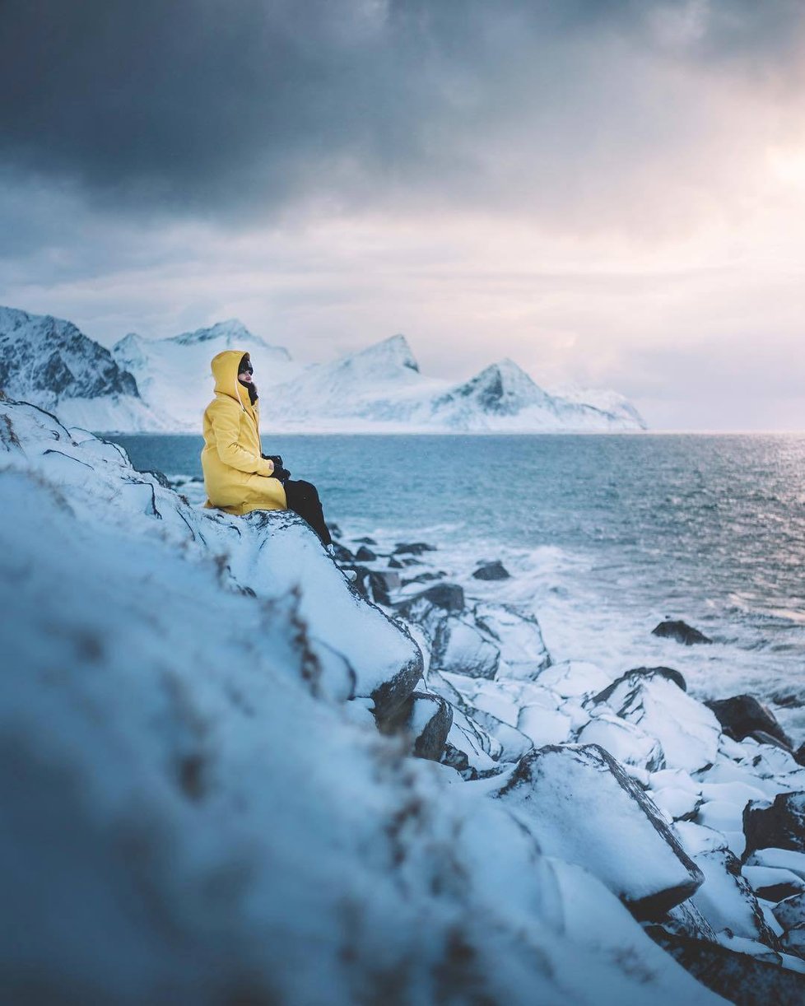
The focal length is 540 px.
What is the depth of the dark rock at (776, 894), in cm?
441.4
